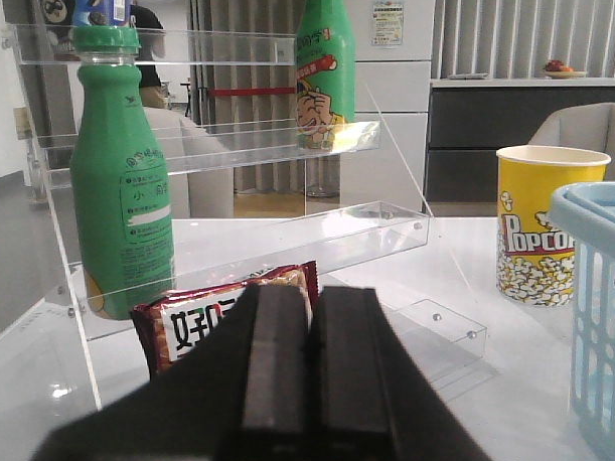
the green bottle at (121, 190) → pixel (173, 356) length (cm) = 11.6
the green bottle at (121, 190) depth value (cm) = 33.6
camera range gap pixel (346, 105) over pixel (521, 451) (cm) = 13.8
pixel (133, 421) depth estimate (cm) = 6.4
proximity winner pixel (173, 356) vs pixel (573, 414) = pixel (173, 356)
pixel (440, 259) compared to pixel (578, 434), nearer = pixel (578, 434)
